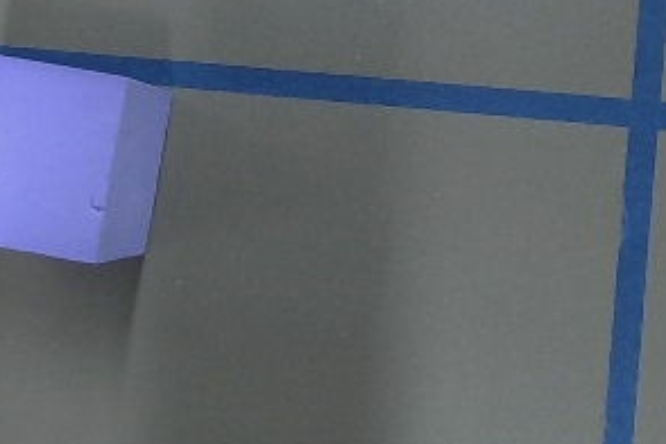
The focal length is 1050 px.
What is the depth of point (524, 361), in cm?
37.1
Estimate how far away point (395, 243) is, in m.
0.380
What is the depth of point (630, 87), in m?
0.376
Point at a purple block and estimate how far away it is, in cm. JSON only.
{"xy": [44, 159], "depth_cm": 33.4}
